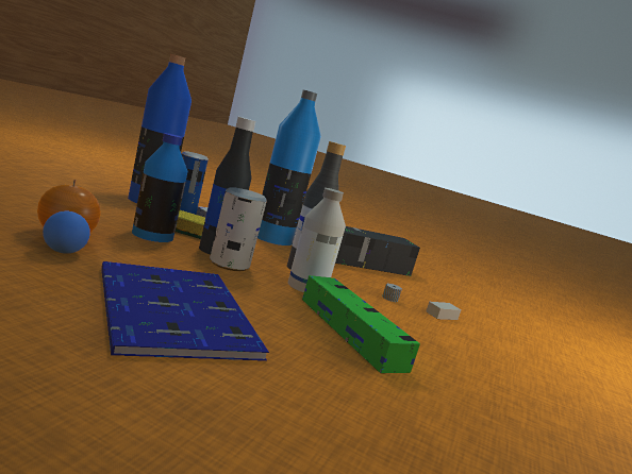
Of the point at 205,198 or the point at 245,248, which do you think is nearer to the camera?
the point at 245,248

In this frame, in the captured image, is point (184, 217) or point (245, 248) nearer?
point (245, 248)

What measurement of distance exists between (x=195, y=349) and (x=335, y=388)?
14.8 centimetres

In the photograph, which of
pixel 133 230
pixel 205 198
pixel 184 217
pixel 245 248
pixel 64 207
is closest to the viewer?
pixel 64 207

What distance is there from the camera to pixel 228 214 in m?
0.784

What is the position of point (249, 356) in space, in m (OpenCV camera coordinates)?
(-0.070, 0.125, 0.533)

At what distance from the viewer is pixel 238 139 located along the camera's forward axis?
0.830m

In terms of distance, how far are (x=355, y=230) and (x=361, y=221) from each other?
569 millimetres

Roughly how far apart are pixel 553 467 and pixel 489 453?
6.6cm

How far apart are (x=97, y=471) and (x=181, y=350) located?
6.88 inches

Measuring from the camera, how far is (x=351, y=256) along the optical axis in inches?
40.56

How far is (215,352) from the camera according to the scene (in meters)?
0.515

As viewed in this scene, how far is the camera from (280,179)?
1.018 meters

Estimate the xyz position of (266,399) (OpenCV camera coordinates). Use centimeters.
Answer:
(-4.6, 15.0, 46.8)

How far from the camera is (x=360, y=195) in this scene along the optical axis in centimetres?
240.5

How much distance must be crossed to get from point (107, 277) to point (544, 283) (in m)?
1.220

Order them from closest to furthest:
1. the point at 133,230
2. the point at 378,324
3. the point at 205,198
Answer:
the point at 378,324
the point at 133,230
the point at 205,198

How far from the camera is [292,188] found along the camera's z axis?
102.2 cm

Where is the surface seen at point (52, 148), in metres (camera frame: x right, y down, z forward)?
(-0.737, -0.248, 1.429)

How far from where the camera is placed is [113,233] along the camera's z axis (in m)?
0.827

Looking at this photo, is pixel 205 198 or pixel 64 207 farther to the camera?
pixel 205 198

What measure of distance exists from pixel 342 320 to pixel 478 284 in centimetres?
63.3

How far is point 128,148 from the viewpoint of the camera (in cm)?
183.7
